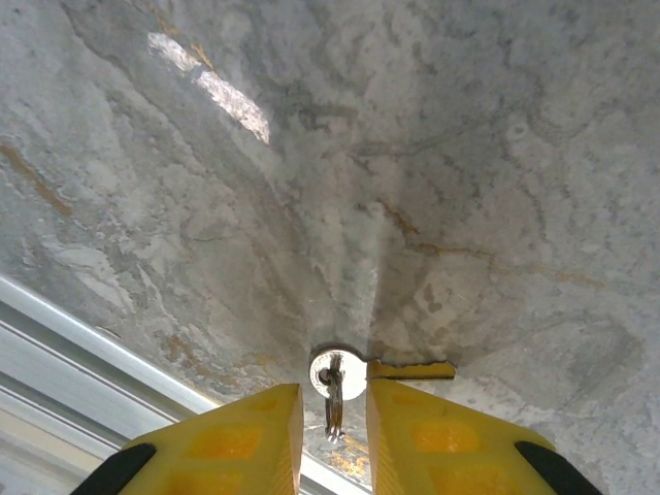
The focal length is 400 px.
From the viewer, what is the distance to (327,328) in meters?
0.091

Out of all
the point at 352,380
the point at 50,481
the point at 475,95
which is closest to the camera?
the point at 475,95

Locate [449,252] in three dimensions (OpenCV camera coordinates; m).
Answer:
(0.022, 0.001, 0.077)

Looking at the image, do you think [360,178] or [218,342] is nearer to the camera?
[360,178]

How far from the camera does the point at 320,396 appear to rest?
0.103 m

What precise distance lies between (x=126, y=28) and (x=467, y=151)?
5.8cm

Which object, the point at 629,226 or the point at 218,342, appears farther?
the point at 218,342

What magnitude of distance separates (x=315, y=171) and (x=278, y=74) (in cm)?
1.7

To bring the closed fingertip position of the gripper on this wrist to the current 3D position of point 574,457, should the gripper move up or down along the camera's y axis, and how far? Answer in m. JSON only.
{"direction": "down", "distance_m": 0.019}

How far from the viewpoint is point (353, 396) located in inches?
3.89

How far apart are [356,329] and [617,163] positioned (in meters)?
0.058

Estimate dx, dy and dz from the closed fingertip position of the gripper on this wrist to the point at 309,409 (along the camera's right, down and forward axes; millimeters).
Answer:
(-7, 8, 14)

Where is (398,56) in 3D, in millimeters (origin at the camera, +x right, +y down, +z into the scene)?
(10, -29, 60)

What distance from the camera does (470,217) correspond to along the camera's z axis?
7.2cm

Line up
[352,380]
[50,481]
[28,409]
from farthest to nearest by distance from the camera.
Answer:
[50,481]
[28,409]
[352,380]

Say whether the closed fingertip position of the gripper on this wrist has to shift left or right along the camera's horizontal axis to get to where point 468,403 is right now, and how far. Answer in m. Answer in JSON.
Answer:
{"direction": "right", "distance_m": 0.033}

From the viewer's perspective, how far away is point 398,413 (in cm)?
7.4

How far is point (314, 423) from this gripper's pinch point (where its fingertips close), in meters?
0.022

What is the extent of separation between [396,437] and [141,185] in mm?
65

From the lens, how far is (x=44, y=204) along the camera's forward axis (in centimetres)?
8.3

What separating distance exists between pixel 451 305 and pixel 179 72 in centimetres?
6.7

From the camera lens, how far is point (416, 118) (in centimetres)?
6.5

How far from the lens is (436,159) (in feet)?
0.222

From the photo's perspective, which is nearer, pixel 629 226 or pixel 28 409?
pixel 629 226

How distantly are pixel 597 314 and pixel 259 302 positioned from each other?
70 millimetres

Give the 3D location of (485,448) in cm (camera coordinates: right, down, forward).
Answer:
(2.4, 3.1, 6.3)

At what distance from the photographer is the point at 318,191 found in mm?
73
